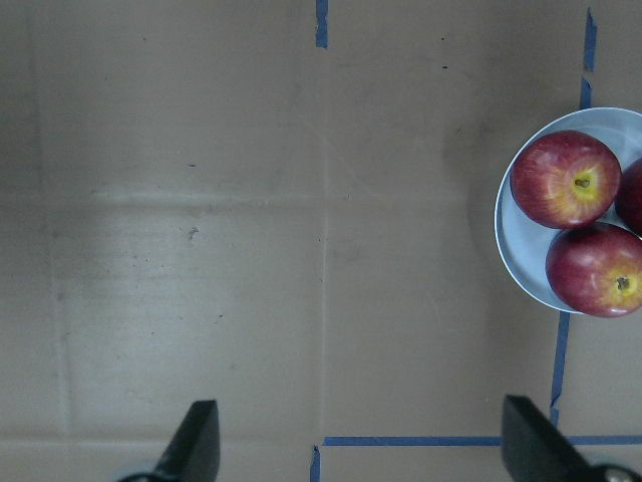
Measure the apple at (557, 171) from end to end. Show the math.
Physical size ≈ 7.7 cm
Edges: (530, 144), (601, 215)
Apparent size = √((601 − 530)² + (215 − 144)²) = 100 px
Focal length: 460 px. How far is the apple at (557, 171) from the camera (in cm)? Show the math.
Distance = focal length × physical size / apparent size = 460 × 7.7 / 100 = 35.4 cm
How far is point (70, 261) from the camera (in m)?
0.423
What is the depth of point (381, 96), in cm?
40.6
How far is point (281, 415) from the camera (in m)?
0.451
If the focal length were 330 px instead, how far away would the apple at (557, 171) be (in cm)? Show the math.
Distance = focal length × physical size / apparent size = 330 × 7.7 / 100 = 25.4 cm
